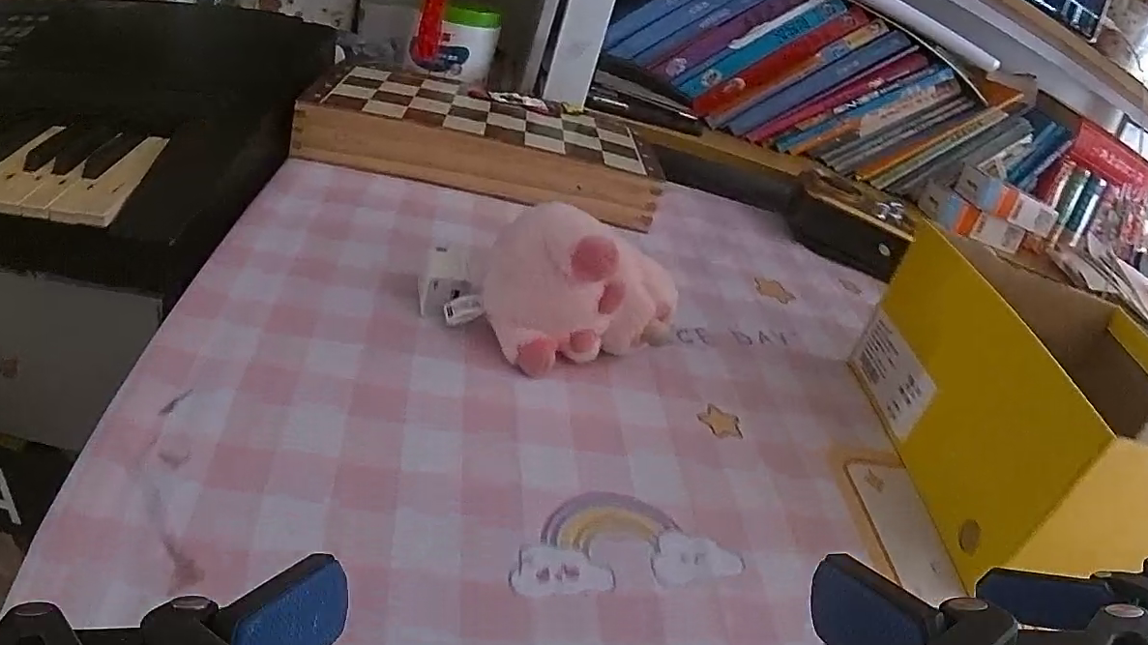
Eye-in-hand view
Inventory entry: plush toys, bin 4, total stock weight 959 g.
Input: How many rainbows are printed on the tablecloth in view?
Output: One rainbow
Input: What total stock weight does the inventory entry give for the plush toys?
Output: The entry gives a total stock weight of 959 g.
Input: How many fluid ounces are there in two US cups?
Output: There are 16 US fluid ounces in two US cups.
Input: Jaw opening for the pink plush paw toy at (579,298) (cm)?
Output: From the image, the width of the pink plush paw toy at (579,298) is estimated at 9.3 cm.
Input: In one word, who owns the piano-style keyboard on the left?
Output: Unknown
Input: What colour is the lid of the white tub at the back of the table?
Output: Green
